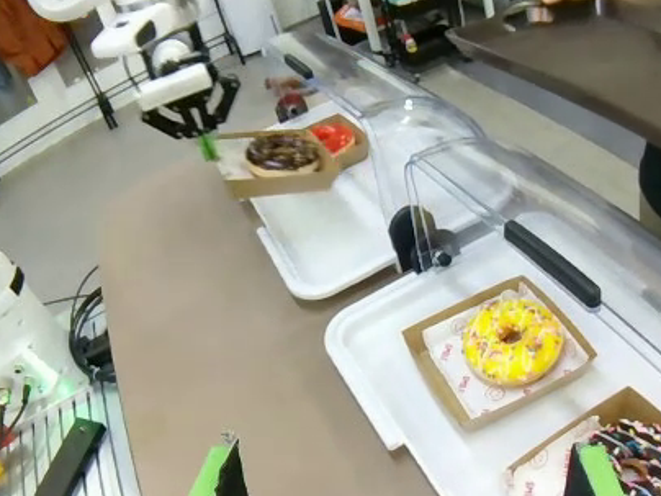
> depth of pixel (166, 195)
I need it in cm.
101.0 cm.
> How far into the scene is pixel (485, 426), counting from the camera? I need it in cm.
50.2 cm.
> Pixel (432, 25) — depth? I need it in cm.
322.7 cm.
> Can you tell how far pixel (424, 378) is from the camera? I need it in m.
0.557 m.
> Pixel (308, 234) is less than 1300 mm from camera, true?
Yes.
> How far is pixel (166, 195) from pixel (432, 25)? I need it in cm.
265.7 cm.
